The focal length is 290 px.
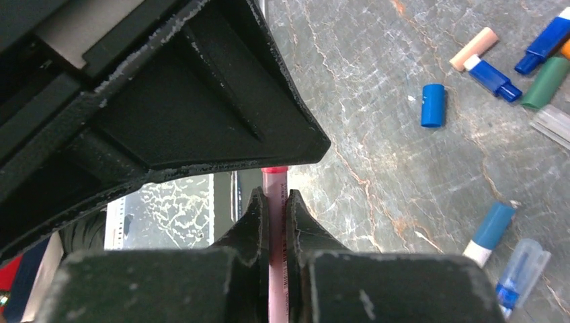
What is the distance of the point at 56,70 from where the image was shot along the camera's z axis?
65 millimetres

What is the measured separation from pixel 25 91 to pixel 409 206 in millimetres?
235

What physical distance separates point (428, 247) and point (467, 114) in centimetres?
10.3

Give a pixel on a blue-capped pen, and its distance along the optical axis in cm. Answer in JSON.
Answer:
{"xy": [491, 232], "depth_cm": 18.5}

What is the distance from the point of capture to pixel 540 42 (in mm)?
178

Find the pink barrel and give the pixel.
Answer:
(275, 269)

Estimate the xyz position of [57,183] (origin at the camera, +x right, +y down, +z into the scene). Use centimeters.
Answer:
(-5.6, 0.5, 7.2)

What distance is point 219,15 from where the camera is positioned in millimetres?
91

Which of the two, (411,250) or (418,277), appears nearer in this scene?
(418,277)

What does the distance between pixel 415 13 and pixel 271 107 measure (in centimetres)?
21.2

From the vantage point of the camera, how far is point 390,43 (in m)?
0.261

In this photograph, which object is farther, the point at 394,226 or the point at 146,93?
the point at 394,226

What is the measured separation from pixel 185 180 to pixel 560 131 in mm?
447

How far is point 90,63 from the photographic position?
0.062 meters

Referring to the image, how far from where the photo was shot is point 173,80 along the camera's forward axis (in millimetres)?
85

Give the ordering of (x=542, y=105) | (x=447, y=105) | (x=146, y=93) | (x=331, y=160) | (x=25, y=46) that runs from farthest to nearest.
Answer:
(x=331, y=160)
(x=447, y=105)
(x=542, y=105)
(x=146, y=93)
(x=25, y=46)

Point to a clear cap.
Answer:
[521,272]

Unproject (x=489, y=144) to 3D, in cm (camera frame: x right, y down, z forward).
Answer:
(14.2, -1.3, 20.0)

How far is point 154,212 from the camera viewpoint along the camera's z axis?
535 mm

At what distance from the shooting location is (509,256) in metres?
0.185
